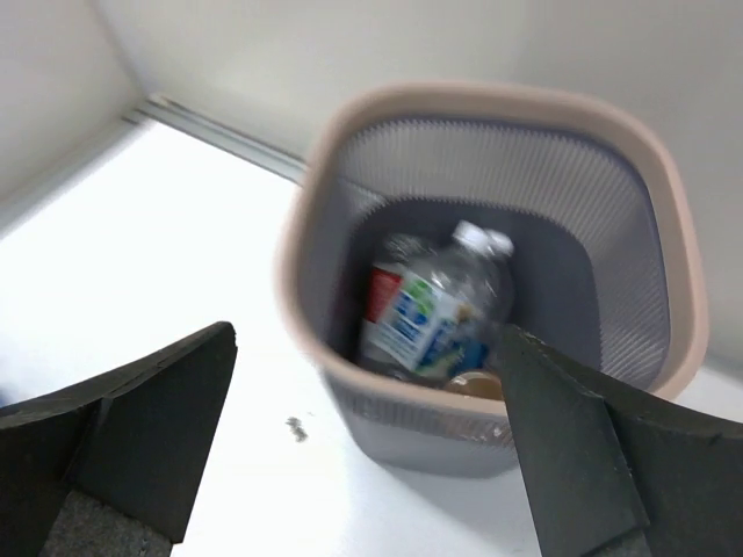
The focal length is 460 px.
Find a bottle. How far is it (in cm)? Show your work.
Position in the image: (442, 304)
Edges: (402, 282), (482, 327)
Span in the image = sqrt((482 - 402)**2 + (327 - 282)**2) = 92 px
Real span ~ 8.0 cm
Depth = focal length * real span / span in the image = 460 * 8.0 / 92 = 40.0 cm
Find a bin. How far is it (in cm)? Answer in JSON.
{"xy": [553, 168], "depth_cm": 38.3}
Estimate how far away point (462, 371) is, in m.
0.403
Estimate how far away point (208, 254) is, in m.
0.648
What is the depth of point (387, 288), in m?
0.436
